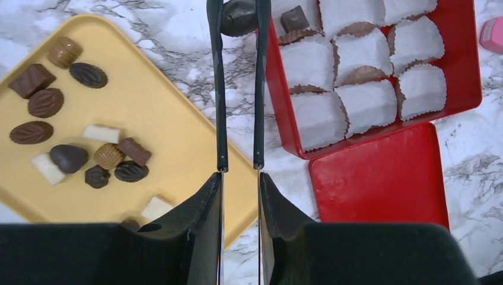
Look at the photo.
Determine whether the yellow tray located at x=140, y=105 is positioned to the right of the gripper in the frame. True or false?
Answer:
False.
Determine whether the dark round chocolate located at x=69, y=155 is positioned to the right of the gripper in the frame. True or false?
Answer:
False.
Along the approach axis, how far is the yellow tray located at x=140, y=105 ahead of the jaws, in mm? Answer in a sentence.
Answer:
Only counting the approach direction, the yellow tray located at x=140, y=105 is forward of the fingertip plane by 147 millimetres.
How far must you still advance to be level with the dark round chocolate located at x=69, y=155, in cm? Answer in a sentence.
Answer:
In the pointing direction, the distance still to close between the jaws and the dark round chocolate located at x=69, y=155 is 8.6 centimetres.
